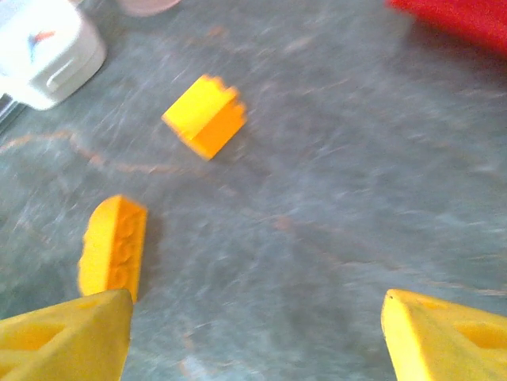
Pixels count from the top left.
Measured left/right from the fingertips, the long yellow brick seen at [113, 246] sits 9 cm to the left.
Getting the TCP in line with the yellow-orange block seen at [204, 114] takes 3 cm to the left and 3 cm up.
Seen from the camera, the yellow-orange block seen at [204, 114] lies at a depth of 20 cm.
